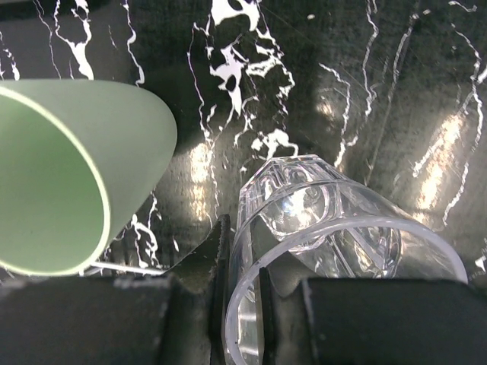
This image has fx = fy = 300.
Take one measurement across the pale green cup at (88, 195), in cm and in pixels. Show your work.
Real size ~ 7.8 cm
Edges: (88, 80), (88, 266)
Size in the image = 266 - 80 = 186 px
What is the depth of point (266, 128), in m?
0.191
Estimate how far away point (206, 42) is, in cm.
17.5
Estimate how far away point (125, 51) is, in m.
0.184
